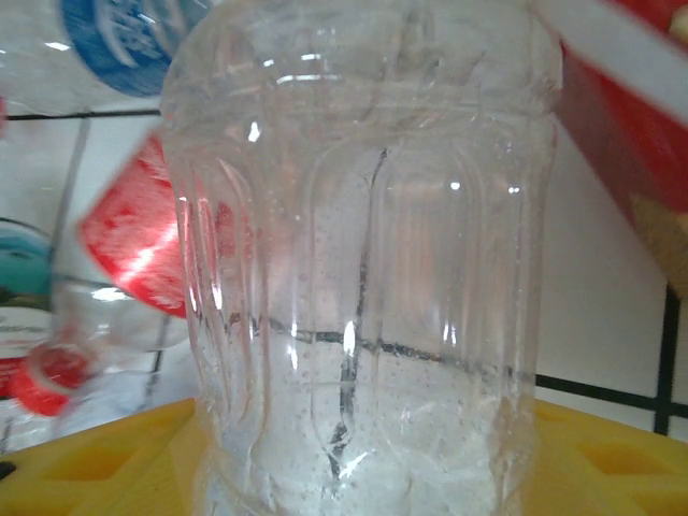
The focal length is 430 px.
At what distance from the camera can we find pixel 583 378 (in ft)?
0.440

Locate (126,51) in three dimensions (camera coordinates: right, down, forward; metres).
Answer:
(-0.092, -0.089, 0.177)

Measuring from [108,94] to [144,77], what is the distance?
0.084 metres

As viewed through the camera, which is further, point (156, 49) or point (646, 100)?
point (156, 49)

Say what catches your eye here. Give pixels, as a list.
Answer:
- clear ribbed bottle (366, 280)

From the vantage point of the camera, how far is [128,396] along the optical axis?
0.207 metres

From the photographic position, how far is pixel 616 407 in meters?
0.129

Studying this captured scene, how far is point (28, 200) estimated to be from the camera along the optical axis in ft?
0.834

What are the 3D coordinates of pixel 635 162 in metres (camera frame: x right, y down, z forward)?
(0.069, -0.024, 0.100)

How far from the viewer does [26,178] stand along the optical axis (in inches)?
10.29

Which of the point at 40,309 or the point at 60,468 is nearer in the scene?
the point at 60,468

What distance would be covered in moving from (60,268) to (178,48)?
147 mm

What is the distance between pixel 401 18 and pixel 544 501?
88 millimetres

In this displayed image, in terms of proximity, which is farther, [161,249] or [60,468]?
[161,249]

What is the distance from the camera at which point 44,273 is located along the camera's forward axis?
227 millimetres

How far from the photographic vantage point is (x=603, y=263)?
0.449 feet

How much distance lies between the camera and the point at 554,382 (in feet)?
0.450

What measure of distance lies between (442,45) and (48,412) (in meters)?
0.199
